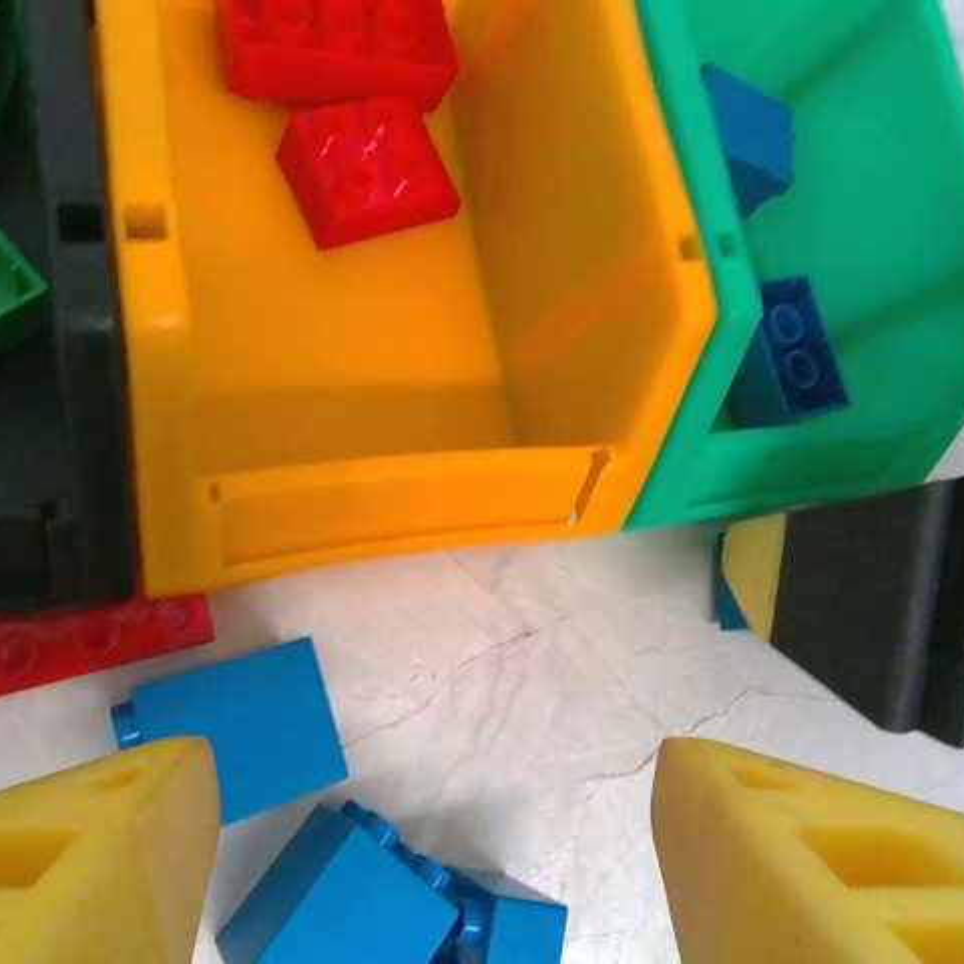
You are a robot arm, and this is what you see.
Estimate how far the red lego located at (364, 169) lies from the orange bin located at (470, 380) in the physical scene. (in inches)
2.6 in
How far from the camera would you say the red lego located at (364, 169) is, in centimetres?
21.6 cm
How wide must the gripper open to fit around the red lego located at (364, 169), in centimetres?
4.3 cm
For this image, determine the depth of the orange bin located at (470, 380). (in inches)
9.2 in
